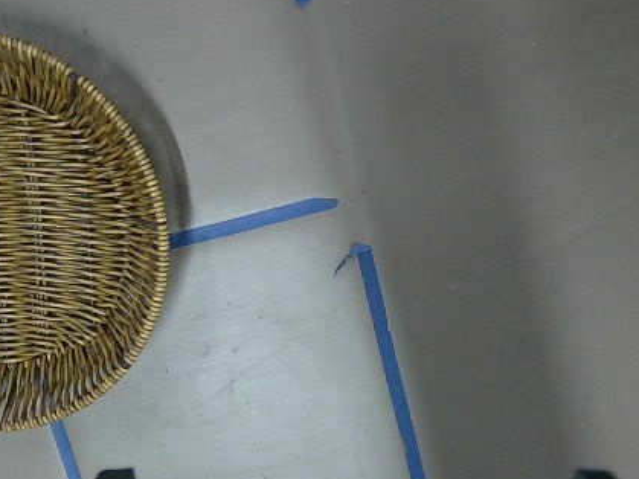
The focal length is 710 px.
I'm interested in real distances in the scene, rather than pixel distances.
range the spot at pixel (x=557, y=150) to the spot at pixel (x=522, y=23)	8 centimetres
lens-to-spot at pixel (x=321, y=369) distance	48 centimetres
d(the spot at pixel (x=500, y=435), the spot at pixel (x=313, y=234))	19 centimetres
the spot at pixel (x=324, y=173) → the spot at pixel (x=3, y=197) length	21 centimetres
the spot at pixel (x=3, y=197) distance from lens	46 centimetres
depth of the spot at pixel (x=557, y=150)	45 centimetres
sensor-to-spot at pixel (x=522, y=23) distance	43 centimetres
